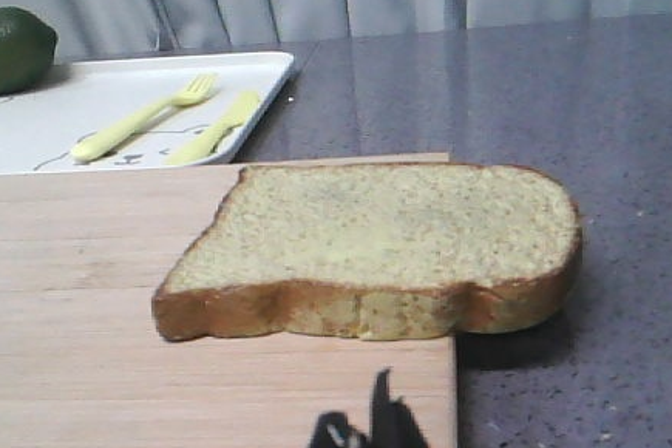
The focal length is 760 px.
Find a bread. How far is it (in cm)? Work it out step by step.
Location: (380, 247)
Edges: (184, 251), (580, 251)
Apparent size = 580 - 184 = 396 px
True size: about 13.8 cm
Depth = focal length * true size / apparent size = 760 * 13.8 / 396 = 26.5 cm
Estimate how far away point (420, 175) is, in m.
0.323
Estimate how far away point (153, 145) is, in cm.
48.0
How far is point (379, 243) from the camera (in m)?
0.271
